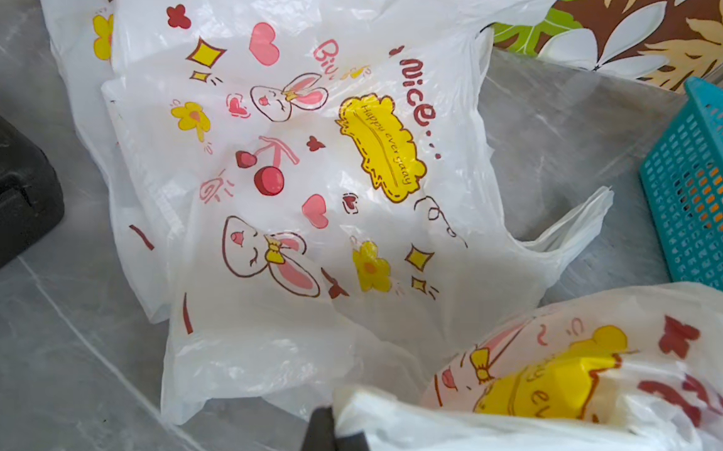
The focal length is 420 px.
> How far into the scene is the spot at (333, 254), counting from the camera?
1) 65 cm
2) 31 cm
2
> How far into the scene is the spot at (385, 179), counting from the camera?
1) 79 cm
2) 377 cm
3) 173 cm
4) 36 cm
4
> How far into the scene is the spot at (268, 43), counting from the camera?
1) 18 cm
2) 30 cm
2
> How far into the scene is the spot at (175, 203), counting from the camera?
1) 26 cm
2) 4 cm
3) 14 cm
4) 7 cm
1
